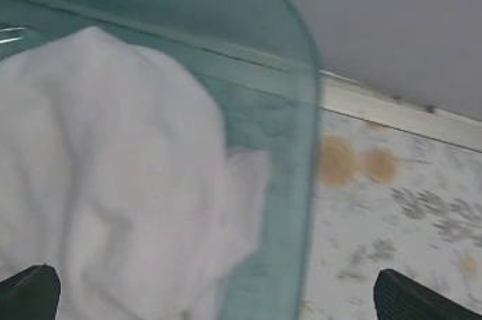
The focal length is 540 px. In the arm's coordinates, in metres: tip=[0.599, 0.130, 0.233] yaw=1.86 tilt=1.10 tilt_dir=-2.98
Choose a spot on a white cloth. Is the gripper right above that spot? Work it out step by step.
White cloth: pixel (79, 160)
Where the gripper would land: (141, 303)
Offset right in the image ≈ -0.040 m
Offset up in the image ≈ 0.084 m
Image right, in the arm's axes = (cos(yaw), sin(yaw)) = (cos(1.86), sin(1.86)) = (-0.285, 0.958)
Image up, in the arm's axes = (-sin(yaw), cos(yaw)) = (-0.958, -0.285)
Move = offset right * image right + offset up * image up = -0.040 * (-0.285, 0.958) + 0.084 * (-0.958, -0.285) = (-0.069, -0.062) m
Target = tip + move = (0.599, 0.130) + (-0.069, -0.062) = (0.530, 0.068) m
Length of the move = sqrt((-0.069)^2 + (-0.062)^2) = 0.093 m
Lined up (within 0.02 m)? 0.093 >= 0.02, so no
